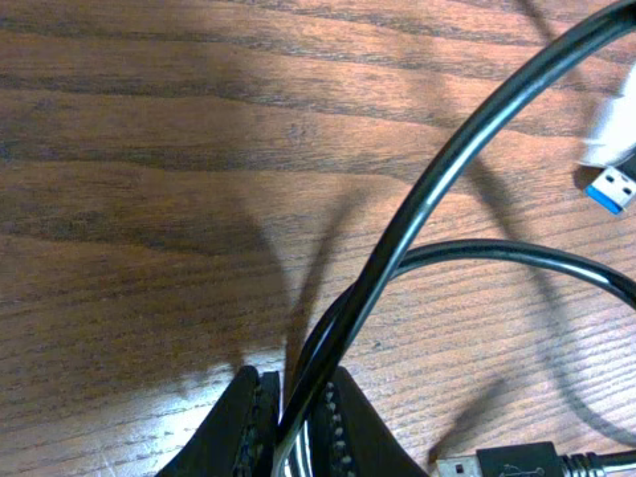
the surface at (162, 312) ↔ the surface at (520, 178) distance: 11 centimetres.
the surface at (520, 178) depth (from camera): 14 centimetres.
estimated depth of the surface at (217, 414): 7 centimetres.
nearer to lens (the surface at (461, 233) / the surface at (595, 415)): The surface at (461, 233).
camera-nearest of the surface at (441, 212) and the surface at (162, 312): The surface at (162, 312).
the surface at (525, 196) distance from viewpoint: 14 centimetres.
